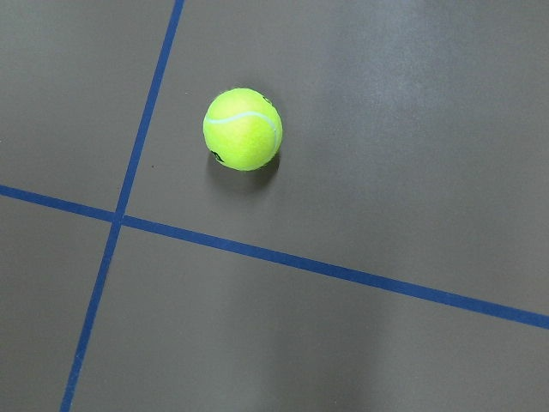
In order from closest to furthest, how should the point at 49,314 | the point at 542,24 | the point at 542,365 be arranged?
the point at 542,365 < the point at 542,24 < the point at 49,314

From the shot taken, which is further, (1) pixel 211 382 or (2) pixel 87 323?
(2) pixel 87 323

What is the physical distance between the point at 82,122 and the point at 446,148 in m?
0.357

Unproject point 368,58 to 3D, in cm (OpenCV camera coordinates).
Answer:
(8.7, -13.5, 36.7)

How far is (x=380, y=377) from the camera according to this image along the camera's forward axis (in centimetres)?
33.1

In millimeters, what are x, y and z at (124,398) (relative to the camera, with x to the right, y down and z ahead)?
(-139, 180, 366)

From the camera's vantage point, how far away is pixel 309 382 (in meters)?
0.340

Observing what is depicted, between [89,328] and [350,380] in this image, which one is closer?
[350,380]

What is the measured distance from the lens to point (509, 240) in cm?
32.7

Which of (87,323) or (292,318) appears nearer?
(292,318)

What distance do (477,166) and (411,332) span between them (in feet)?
0.498

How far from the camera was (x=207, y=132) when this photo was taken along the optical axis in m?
0.326

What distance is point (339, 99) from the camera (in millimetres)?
367

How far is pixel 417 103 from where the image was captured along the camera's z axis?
0.354 meters

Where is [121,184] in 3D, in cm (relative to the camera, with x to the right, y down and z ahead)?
(-15.3, -2.0, 39.4)

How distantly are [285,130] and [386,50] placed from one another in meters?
0.118

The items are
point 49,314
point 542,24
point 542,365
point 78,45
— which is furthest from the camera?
point 78,45

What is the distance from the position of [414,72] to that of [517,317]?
0.225m

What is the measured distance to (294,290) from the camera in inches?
13.85

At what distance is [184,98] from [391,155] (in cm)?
20.8

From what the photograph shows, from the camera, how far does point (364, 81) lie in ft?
1.198

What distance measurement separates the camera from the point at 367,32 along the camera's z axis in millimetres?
370

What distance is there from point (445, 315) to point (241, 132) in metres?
0.225
